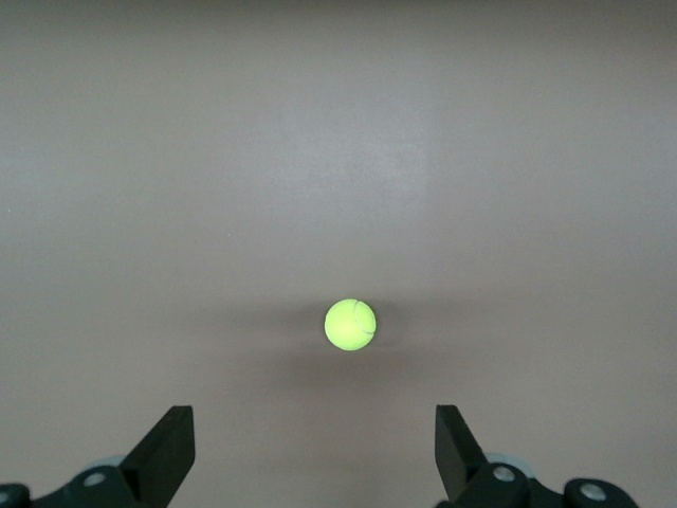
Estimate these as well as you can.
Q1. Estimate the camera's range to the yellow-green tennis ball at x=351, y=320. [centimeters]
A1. 49.3 cm

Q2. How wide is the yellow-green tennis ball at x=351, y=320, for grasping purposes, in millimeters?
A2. 62 mm

